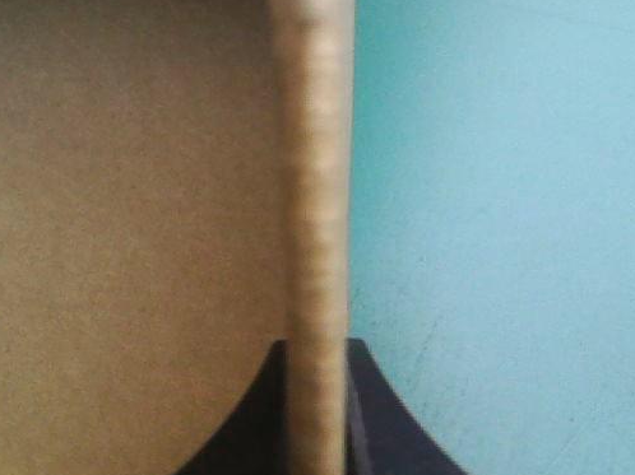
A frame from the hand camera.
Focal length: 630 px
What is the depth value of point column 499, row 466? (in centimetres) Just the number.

31.7

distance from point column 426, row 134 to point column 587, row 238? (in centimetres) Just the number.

11.3

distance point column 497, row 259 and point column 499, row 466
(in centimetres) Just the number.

11.0

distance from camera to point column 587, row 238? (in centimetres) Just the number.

35.7

